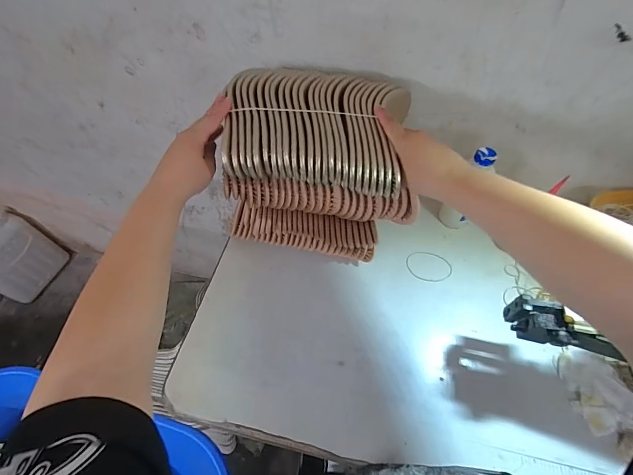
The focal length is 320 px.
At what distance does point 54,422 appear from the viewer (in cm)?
25.0

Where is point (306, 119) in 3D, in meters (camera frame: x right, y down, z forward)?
(-0.014, -0.162, 0.445)

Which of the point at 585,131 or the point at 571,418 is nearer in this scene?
the point at 571,418

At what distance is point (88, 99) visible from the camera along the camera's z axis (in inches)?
27.61

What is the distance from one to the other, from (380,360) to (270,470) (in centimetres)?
82.3

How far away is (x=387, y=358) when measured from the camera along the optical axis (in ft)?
1.687

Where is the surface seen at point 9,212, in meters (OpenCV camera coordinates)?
(-1.165, -0.094, 1.228)

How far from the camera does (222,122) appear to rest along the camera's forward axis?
437 mm

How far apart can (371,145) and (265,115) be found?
0.152 meters

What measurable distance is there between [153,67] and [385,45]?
432mm

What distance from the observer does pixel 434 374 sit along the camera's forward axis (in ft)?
1.657

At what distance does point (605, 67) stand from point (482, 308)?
398 mm

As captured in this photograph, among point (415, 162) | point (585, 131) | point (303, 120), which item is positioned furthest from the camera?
point (585, 131)

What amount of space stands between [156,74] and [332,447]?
71.8 centimetres

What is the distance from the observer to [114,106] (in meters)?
0.713

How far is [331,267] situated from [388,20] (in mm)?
400

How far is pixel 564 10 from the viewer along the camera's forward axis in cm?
41.0

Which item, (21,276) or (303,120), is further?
(21,276)

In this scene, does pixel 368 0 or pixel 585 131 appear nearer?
pixel 368 0

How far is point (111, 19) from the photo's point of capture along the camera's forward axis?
1.787 ft

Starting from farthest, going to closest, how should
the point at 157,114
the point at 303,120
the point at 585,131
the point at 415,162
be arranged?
the point at 157,114, the point at 585,131, the point at 303,120, the point at 415,162

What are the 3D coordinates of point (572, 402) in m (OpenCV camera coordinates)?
(0.378, 0.243, 0.478)

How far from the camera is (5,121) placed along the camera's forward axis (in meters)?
0.818
